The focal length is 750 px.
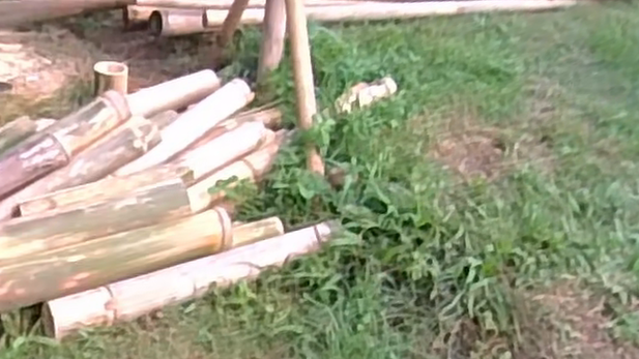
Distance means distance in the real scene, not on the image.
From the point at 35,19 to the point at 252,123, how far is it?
3.648 feet

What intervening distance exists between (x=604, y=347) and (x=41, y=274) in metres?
0.860

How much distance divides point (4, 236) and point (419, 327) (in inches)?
26.16

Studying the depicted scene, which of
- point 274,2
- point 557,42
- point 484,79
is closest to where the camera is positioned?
point 274,2

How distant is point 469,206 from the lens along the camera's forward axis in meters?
1.457

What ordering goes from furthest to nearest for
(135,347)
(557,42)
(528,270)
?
(557,42)
(528,270)
(135,347)

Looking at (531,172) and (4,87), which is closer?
(531,172)

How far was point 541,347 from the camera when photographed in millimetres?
1149

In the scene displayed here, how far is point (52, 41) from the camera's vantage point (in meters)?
2.380

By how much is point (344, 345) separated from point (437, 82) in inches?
42.16

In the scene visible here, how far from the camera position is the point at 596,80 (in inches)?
87.24

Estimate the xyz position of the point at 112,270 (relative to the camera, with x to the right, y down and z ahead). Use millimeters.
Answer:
(-329, 145, 1192)

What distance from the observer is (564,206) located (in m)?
1.461

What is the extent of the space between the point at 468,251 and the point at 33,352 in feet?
2.358

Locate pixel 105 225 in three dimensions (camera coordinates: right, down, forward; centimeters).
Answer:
(-35.2, 7.5, 123.2)

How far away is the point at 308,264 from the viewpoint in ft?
4.377

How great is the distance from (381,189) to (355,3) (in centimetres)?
115.4

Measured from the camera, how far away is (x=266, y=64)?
190.1 centimetres

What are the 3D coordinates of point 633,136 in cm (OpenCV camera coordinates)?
(77.3, -10.7, 183.2)

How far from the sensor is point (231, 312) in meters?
1.249

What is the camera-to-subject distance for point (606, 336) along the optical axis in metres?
1.168

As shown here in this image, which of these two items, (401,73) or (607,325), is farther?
(401,73)

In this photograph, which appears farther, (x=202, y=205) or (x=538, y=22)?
(x=538, y=22)
